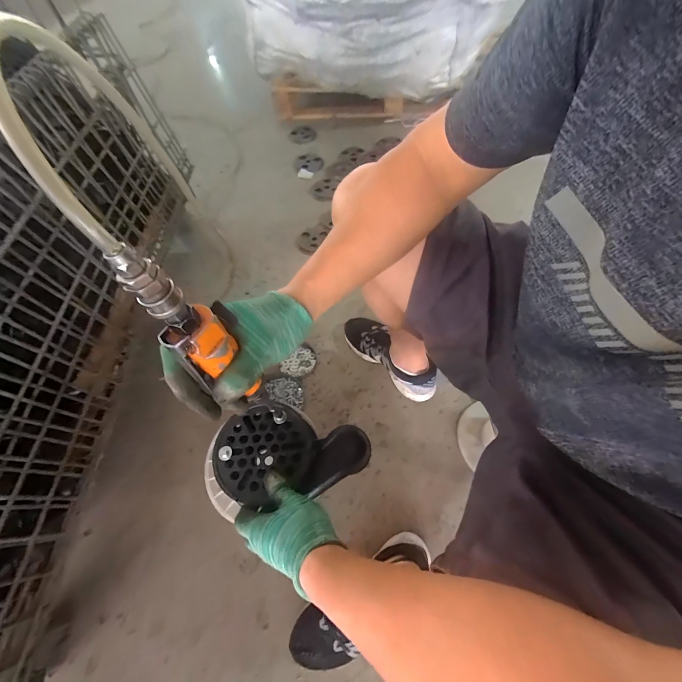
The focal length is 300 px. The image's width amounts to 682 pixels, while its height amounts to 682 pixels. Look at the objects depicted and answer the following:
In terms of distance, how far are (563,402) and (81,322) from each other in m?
0.786

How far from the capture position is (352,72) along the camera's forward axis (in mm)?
1127

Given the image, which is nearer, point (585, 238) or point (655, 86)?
point (655, 86)

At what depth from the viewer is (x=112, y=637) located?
1.831 ft

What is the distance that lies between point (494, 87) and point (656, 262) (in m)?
0.180

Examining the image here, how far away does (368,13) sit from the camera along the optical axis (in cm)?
90.1

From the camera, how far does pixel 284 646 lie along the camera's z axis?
1.763 ft

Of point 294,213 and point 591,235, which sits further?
point 294,213

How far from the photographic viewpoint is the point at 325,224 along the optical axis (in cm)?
106.7

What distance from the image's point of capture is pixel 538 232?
0.235 meters

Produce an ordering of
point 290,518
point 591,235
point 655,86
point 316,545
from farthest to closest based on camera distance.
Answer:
point 290,518 > point 316,545 > point 591,235 > point 655,86

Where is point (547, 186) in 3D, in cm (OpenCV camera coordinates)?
(15.4, -11.5, 22.2)

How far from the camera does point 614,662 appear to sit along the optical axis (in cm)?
14.0

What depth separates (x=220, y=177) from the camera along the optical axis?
3.980 ft

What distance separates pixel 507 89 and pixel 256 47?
1561 millimetres

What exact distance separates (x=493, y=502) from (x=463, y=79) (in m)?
1.502

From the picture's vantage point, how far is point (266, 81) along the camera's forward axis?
1.302 metres

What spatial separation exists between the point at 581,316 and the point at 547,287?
34 mm

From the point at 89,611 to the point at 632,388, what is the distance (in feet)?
3.012

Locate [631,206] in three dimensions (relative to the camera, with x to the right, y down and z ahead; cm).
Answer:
(17.1, -7.9, 17.5)

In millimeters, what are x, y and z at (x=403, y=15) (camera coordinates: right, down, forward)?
(196, -1023, 932)

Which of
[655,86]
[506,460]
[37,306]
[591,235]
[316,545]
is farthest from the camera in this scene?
[37,306]

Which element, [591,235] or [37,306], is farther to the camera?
[37,306]
